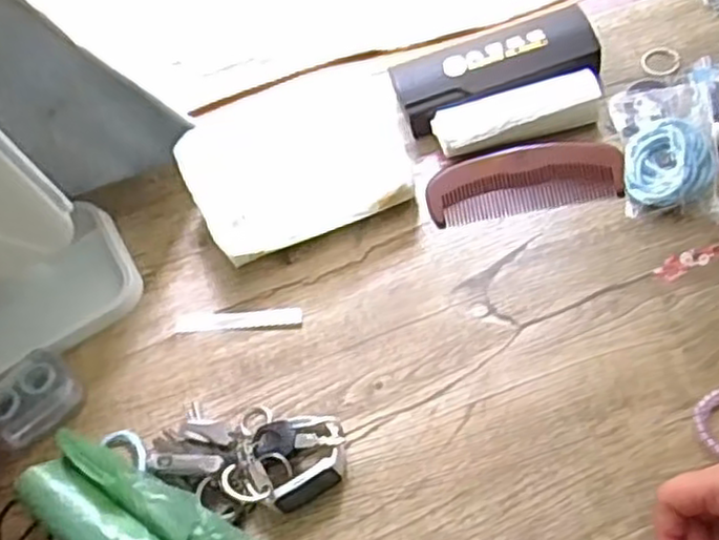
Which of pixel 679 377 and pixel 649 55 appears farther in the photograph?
pixel 649 55

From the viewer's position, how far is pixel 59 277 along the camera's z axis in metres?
0.59

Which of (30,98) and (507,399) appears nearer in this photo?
(507,399)

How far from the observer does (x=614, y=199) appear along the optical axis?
1.688 ft

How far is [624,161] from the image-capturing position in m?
0.52

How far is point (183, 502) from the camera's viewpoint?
1.514 feet

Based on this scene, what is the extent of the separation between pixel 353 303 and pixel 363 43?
0.47 metres

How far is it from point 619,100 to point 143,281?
38.6cm

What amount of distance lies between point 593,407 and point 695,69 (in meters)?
0.30

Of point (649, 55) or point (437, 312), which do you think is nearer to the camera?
point (437, 312)

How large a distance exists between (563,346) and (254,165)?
0.842 ft

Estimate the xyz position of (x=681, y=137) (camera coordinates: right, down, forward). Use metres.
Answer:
(0.230, -0.095, 0.499)

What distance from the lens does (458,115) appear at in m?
0.56

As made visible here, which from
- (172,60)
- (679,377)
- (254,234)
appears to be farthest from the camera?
(172,60)

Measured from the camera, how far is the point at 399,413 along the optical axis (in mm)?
477

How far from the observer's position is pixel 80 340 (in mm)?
556

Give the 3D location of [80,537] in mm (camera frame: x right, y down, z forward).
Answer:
(-159, 158, 455)

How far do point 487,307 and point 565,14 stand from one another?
9.85 inches

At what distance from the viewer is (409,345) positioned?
0.50 metres

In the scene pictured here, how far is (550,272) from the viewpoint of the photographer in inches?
19.72

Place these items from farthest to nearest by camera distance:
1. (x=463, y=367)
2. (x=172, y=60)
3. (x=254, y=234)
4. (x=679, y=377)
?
(x=172, y=60)
(x=254, y=234)
(x=463, y=367)
(x=679, y=377)

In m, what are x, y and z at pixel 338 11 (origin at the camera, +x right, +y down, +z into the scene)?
(-0.018, -0.313, 0.942)

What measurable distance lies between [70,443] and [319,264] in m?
0.20
